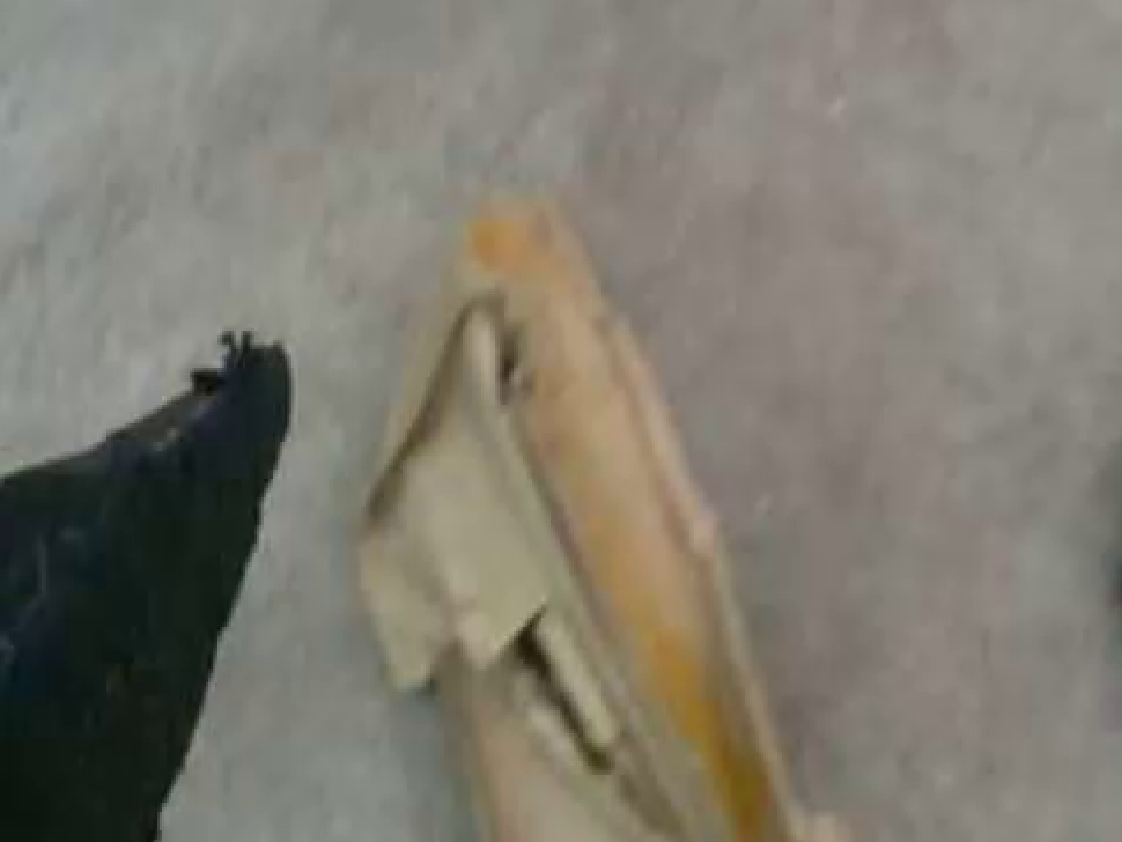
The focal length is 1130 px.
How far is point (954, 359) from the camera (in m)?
0.35
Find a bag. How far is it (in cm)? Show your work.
Location: (618, 665)
Endpoints: (448, 715), (740, 616)
Apparent size = sqrt((740 - 448)^2 + (715 - 616)^2) = 308 px
Real size ≈ 7.8 cm
Distance = focal length * real size / apparent size = 1130 * 7.8 / 308 = 28.6 cm
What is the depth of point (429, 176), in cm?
36.7
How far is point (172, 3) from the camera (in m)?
0.39
